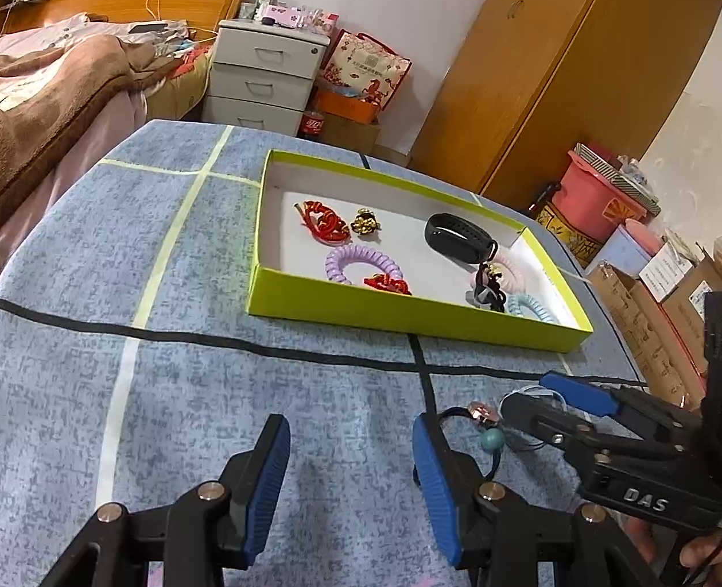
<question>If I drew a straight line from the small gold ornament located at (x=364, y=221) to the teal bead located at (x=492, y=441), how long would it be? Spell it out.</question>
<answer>eighteen centimetres</answer>
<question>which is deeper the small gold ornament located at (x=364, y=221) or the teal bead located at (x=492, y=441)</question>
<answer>the small gold ornament</answer>
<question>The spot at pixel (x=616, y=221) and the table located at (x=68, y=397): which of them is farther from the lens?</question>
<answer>the spot at pixel (x=616, y=221)</answer>
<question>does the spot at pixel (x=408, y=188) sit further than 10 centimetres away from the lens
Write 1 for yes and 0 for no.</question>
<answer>1</answer>
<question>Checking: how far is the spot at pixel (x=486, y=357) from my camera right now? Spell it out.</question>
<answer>twenty-three centimetres</answer>
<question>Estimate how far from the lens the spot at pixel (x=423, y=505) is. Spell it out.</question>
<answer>fourteen centimetres</answer>
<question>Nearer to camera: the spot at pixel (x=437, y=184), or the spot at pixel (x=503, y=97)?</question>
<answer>the spot at pixel (x=437, y=184)</answer>
